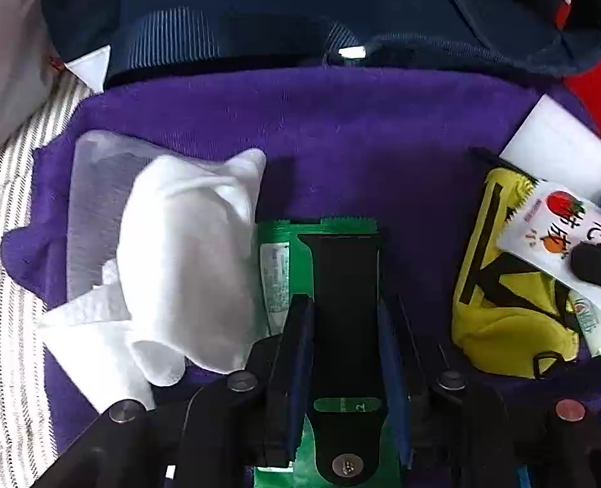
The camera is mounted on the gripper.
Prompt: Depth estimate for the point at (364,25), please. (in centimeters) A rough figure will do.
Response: 20 centimeters

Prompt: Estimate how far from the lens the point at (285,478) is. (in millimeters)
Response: 128 millimeters

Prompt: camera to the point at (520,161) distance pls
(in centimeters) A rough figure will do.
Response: 21 centimeters

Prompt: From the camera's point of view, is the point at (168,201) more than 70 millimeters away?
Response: Yes

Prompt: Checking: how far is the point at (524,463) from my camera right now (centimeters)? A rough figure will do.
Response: 6 centimeters

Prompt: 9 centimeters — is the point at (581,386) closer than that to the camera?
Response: No

